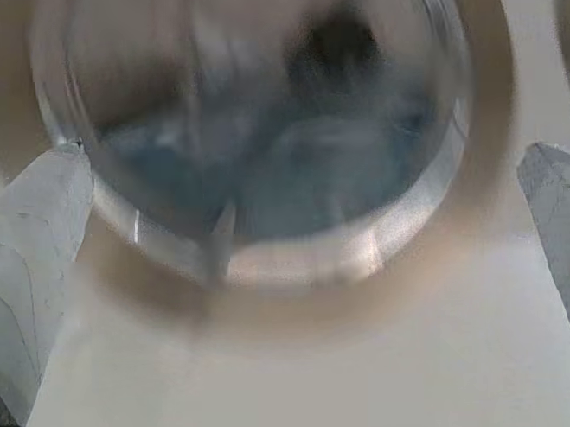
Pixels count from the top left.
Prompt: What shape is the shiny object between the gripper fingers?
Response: Round, like a disc

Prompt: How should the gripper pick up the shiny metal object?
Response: Grip it gently by its rim and keep it level, since the smooth surface could slip.

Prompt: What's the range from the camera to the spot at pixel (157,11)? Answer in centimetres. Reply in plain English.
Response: Relative to the camera, the spot at pixel (157,11) sits at a depth of 30.3cm.

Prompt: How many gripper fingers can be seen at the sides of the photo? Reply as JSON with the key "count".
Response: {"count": 2}

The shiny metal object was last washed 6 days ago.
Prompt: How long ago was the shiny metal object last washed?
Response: It was last washed 6 days ago.

